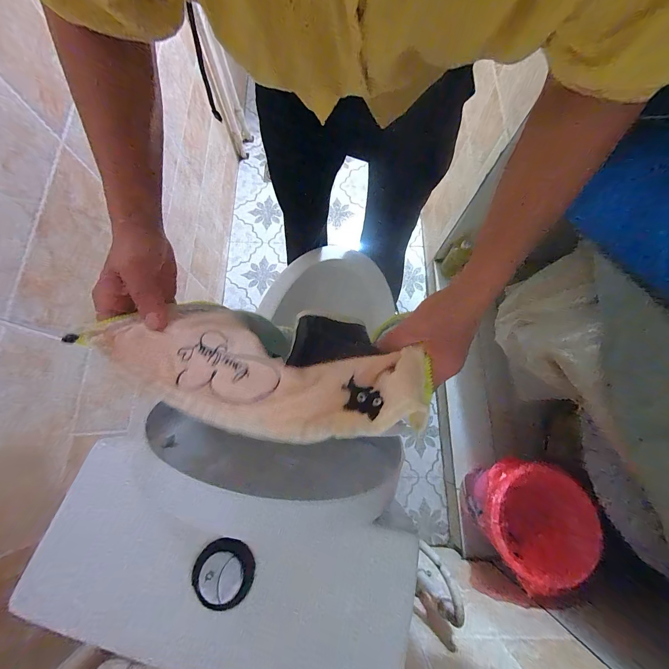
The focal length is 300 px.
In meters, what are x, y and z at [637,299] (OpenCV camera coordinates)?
(0.552, -0.064, 0.549)

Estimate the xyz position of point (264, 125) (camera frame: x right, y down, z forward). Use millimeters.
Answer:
(-134, -402, 580)

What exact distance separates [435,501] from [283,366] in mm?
949

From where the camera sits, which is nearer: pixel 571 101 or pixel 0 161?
pixel 571 101

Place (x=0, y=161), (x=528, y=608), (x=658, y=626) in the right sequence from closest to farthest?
(x=0, y=161), (x=658, y=626), (x=528, y=608)

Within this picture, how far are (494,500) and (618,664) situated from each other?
0.903 ft

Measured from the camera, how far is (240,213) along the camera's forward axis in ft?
4.085

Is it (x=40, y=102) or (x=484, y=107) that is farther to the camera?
(x=484, y=107)

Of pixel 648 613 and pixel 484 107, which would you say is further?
pixel 484 107

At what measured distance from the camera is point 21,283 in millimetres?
416

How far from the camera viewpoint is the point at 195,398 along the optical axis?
24.2 cm

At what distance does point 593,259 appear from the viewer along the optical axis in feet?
2.099

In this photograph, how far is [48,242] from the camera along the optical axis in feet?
1.492

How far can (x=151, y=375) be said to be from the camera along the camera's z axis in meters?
0.246

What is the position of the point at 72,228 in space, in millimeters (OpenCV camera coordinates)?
(-427, -172, 493)

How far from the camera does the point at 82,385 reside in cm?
52.0

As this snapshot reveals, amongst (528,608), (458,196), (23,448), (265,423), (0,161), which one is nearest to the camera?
(265,423)

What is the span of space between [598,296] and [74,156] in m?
0.995

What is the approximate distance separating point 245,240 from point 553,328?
107.4 centimetres

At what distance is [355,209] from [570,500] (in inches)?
46.93

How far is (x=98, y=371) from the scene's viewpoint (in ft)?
1.810

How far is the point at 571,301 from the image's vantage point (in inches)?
26.36

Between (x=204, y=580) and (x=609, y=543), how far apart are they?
0.796m
